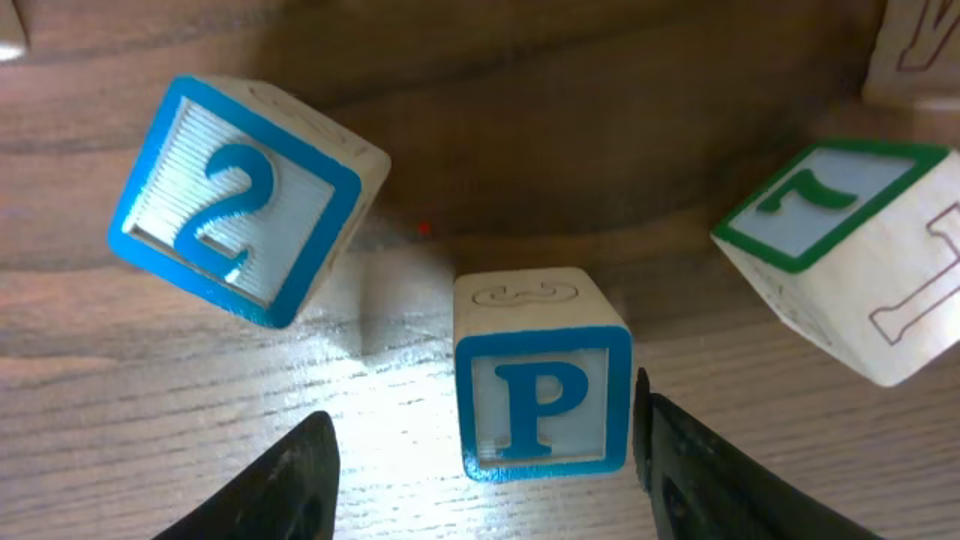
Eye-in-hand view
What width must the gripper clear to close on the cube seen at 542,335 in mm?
29
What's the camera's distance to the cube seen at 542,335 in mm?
79
